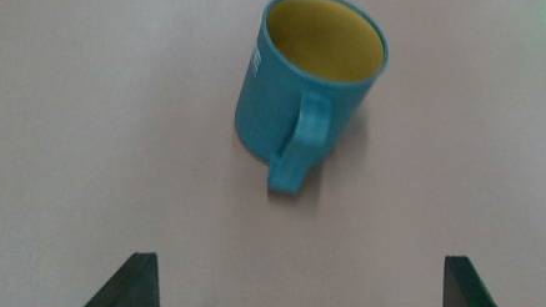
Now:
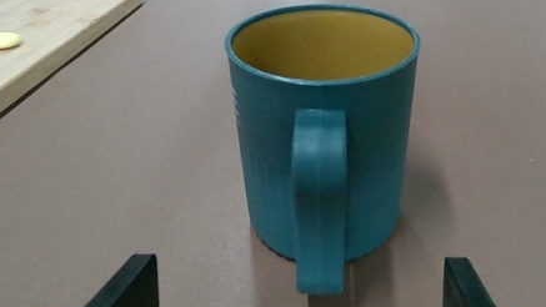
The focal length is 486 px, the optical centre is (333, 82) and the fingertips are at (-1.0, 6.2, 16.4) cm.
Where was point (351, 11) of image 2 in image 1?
[347, 7]
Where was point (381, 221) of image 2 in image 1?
[323, 151]
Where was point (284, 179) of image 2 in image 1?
[276, 122]
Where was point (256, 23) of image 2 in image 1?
[282, 2]
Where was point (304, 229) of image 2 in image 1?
[287, 159]
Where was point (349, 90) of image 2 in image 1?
[338, 89]
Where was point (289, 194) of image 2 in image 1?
[279, 131]
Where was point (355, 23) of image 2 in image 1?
[348, 19]
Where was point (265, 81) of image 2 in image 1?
[286, 68]
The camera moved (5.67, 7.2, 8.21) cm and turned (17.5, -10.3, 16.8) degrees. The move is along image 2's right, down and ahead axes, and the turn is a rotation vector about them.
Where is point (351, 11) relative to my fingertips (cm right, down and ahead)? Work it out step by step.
In image 1: (347, 7)
Lens distortion: small
Without the rotation = (347, 7) rotated by (-17.5, 10.3, -16.8) degrees = (434, 141)
Parallax in y = 141 − 11 = 130 px
Pixels from centre = 141 − 82 = 59 px
Depth = (focal length × move down − pixels from centre × move ahead) / parallax = (486 × 7.2 − 59 × 8.21) / 130 = (3499.2 − 484.39) / 130 = 3014.81 / 130 = 23.2 cm
Right of the camera = (x − centre x) × depth / focal length = (351 − 333) × 23.2 / 486 = 0.9 cm
Down from the camera = (y − centre y) × depth / focal length = (11 − 82) × 23.2 / 486 = -3.4 cm
Offset = (right, down, depth) − fingertips = (0.9, -3.4, 23.2) − (-1.0, 6.2, 16.4) = (1.9, -9.6, 6.8) cm
Between the fingers? no
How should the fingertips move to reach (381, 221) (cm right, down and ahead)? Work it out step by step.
In image 1: (323, 151)
Lens distortion: small
Without the rotation = (323, 151) rotated by (-17.5, 10.3, -16.8) degrees = (460, 302)
Parallax in y = 302 − 221 = 81 px
Pixels from centre = 302 − 82 = 220 px
Depth = (focal length × move down − pixels from centre × move ahead) / parallax = (486 × 7.2 − 220 × 8.21) / 81 = (3499.2 − 1806.2) / 81 = 1693 / 81 = 20.9 cm
Right of the camera = (x − centre x) × depth / focal length = (381 − 333) × 20.9 / 486 = 2.1 cm
Down from the camera = (y − centre y) × depth / focal length = (221 − 82) × 20.9 / 486 = 6.0 cm
Offset = (right, down, depth) − fingertips = (2.1, 6.0, 20.9) − (-1.0, 6.2, 16.4) = (3.1, -0.2, 4.5) cm
Between the fingers? no
